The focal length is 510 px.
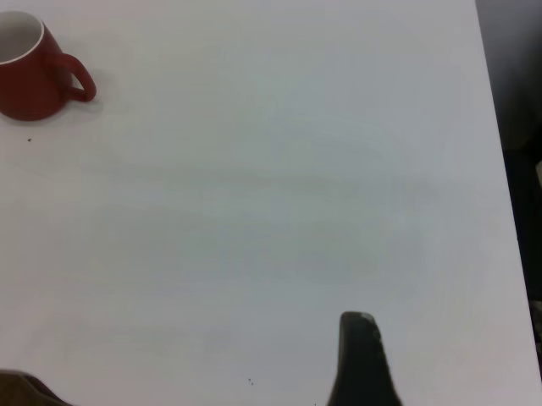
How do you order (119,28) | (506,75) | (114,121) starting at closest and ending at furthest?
(114,121) < (119,28) < (506,75)

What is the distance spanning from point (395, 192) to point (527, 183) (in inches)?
25.39

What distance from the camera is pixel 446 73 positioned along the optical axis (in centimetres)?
62.6

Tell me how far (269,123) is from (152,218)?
0.173 metres

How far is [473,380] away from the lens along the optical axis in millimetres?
450

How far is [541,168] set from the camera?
106.3 cm

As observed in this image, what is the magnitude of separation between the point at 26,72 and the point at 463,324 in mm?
481

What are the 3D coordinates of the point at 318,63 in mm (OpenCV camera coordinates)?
(64, -177, 632)

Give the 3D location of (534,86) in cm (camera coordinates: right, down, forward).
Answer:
(56.2, -25.4, 108.9)

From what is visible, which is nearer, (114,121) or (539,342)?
(114,121)

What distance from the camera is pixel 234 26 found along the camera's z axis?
66.1 centimetres

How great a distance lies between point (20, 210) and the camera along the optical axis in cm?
52.7

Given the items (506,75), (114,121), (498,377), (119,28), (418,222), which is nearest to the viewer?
(498,377)

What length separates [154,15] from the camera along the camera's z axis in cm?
66.9

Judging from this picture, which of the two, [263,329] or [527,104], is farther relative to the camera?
[527,104]

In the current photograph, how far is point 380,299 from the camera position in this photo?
0.485 m

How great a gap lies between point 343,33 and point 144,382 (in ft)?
1.555

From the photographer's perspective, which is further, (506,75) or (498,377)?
(506,75)

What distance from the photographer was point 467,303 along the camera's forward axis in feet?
1.590

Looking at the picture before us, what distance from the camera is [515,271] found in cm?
50.1

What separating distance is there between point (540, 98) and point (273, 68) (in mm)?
758

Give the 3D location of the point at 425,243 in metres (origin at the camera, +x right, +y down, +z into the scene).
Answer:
(0.158, 0.036, 0.514)

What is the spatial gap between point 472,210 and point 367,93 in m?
0.183
